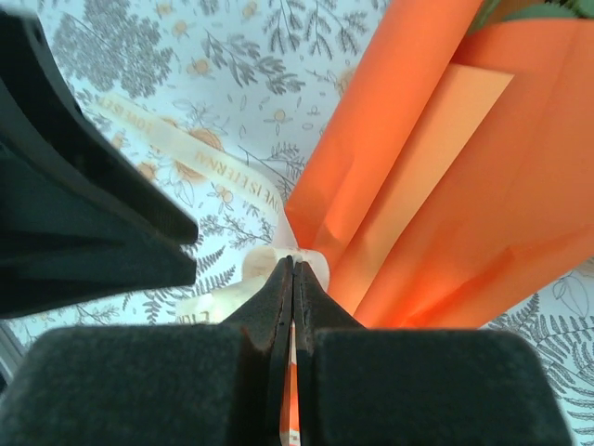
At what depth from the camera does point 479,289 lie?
19.9 cm

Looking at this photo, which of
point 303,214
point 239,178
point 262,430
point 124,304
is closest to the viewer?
point 262,430

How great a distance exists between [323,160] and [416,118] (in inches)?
2.16

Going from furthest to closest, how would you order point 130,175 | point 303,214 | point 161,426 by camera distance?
point 303,214 → point 130,175 → point 161,426

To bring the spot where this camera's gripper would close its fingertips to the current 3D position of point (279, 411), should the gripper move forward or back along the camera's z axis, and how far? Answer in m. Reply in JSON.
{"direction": "back", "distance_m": 0.085}

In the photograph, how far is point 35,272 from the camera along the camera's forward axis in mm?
139

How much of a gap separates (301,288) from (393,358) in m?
0.08

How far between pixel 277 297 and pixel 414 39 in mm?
161

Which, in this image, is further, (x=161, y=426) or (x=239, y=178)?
(x=239, y=178)

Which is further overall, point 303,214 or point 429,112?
point 303,214

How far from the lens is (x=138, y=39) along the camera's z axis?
34.1 cm

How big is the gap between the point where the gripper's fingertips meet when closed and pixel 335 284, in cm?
6.2

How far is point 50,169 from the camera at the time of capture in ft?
0.39

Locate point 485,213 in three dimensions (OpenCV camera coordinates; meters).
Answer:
(0.103, -0.005, 0.201)

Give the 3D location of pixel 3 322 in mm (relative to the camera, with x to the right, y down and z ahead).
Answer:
(-293, 100, 358)

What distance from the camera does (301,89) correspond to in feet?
0.94

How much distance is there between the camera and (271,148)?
0.29 metres

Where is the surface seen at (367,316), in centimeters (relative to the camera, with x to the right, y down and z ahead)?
(3.9, 5.4, 20.8)

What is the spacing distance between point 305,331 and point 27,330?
387 mm

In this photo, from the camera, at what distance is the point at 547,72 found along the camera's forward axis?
186 millimetres

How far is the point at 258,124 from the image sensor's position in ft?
0.97

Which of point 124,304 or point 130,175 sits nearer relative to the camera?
point 130,175

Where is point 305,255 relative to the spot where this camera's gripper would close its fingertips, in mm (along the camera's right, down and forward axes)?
(5, -3, 25)

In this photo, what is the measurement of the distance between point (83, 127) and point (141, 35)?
0.23 metres

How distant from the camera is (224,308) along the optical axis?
162 mm

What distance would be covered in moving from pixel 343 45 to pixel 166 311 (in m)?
0.26

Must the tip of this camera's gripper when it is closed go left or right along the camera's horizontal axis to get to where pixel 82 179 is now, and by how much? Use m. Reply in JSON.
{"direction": "left", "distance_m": 0.078}
